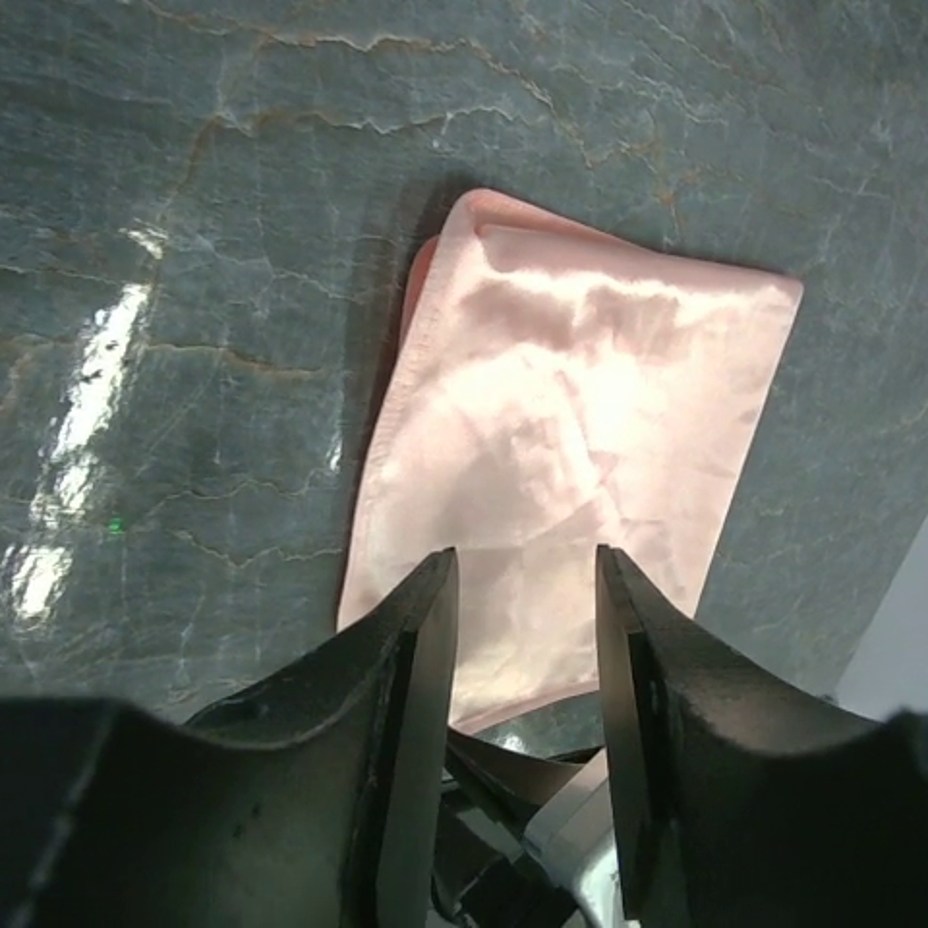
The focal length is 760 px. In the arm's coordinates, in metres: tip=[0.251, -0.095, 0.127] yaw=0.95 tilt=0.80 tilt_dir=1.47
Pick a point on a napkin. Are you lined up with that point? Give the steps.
Napkin: at (571, 445)
Spot straight below the gripper: (260, 381)
Offset right in the picture ≈ 0.128 m
Offset up in the picture ≈ -0.066 m
Picture right, in the arm's axes = (cos(yaw), sin(yaw)) = (cos(0.95), sin(0.95)) = (0.582, 0.813)
Picture up, in the arm's axes = (-sin(yaw), cos(yaw)) = (-0.813, 0.582)
Move = offset right * picture right + offset up * picture up = 0.128 * (0.582, 0.813) + (-0.066) * (-0.813, 0.582) = (0.128, 0.066) m
New position = tip + move = (0.251, -0.095) + (0.128, 0.066) = (0.379, -0.029) m
Length of the move = sqrt(0.128^2 + 0.066^2) = 0.144 m
Lined up (within 0.02 m)? 0.144 >= 0.02, so no
